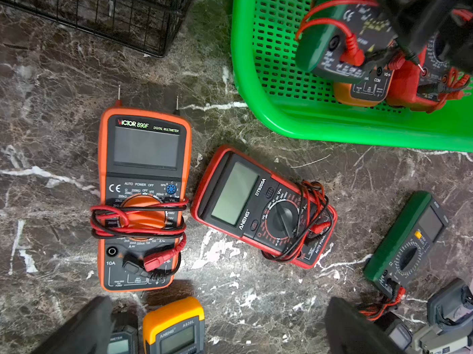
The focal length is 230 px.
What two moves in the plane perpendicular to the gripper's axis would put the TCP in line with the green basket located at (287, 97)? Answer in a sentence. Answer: The sideways and vertical offset from the gripper's axis to the green basket located at (287, 97) is 8.5 cm right and 4.9 cm up.
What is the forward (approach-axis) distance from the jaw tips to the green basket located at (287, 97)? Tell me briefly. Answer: Looks like 23.0 cm.
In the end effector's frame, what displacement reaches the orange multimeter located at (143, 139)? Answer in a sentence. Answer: It's 6.7 cm left, 2.8 cm up and 13.4 cm forward.
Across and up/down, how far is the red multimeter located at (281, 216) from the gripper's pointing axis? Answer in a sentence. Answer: To line the gripper up with the red multimeter located at (281, 216) in its own frame, it should move 7.4 cm right and 7.0 cm down.
